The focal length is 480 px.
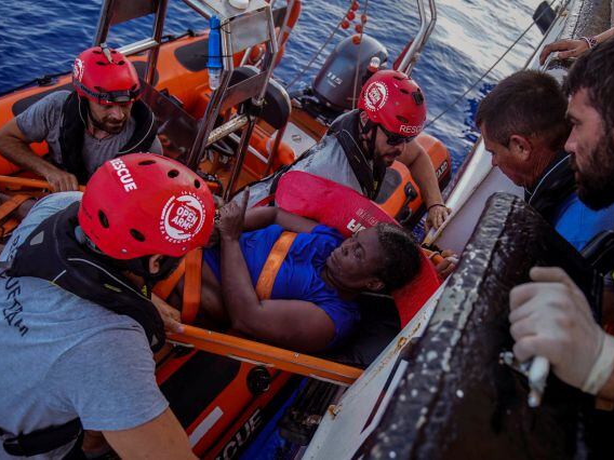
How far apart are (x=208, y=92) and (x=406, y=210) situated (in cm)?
250

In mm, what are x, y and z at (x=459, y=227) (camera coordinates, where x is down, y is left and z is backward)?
(-22, -1220, -3806)

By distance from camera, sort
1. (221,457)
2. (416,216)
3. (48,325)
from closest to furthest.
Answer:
(48,325) < (221,457) < (416,216)

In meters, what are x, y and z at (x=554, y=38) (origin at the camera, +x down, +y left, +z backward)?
(-2.94, -3.79, -7.28)

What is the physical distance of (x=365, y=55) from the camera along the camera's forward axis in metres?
5.70

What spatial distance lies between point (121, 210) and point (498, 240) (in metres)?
1.20

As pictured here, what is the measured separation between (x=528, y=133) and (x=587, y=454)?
1.90 metres

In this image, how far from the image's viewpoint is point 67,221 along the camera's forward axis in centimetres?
175

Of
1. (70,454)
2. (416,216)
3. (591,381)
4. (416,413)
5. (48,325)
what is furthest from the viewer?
(416,216)

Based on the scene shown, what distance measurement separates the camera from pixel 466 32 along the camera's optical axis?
12368mm

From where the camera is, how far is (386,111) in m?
3.16

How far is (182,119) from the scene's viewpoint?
11.9 ft

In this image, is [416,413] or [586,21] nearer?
[416,413]

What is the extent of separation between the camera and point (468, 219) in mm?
3804

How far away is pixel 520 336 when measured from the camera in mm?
776

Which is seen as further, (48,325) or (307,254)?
(307,254)

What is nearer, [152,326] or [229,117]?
[152,326]

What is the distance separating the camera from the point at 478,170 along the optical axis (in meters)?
4.90

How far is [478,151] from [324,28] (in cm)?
658

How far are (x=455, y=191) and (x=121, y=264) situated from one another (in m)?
3.91

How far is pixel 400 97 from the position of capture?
3181 millimetres

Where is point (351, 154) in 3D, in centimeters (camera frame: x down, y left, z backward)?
(-50, -30, -319)

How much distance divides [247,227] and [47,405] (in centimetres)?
163
